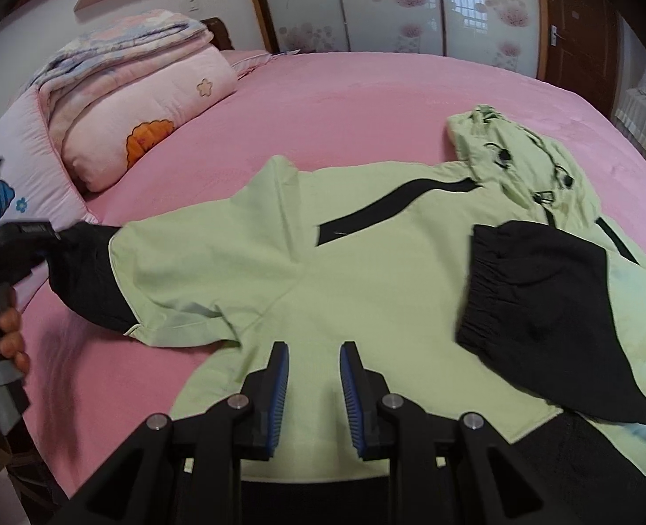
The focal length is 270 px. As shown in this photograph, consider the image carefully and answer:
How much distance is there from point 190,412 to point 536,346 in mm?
262

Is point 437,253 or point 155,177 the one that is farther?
point 155,177

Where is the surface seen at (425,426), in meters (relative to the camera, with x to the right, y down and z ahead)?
(0.030, 0.046, 0.063)

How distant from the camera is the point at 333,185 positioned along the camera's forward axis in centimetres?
29.3

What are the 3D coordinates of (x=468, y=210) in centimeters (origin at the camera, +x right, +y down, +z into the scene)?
(14.4, -5.3, 23.8)

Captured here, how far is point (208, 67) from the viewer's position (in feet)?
2.093

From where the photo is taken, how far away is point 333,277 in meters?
0.212

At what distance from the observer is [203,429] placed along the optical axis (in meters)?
0.060

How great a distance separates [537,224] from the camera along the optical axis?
206 millimetres

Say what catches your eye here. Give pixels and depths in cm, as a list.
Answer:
- green-and-black hooded jacket (334,249): 23.1 cm
- pink bed (356,107): 49.3 cm

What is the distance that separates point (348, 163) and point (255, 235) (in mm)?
176

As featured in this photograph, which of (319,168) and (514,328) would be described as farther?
(319,168)

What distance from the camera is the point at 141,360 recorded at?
0.198m

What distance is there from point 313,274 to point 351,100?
49.0cm

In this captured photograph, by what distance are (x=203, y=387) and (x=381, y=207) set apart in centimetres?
22.3

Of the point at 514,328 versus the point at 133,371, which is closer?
the point at 514,328

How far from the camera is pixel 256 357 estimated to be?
177 millimetres

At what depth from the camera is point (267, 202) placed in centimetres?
27.0
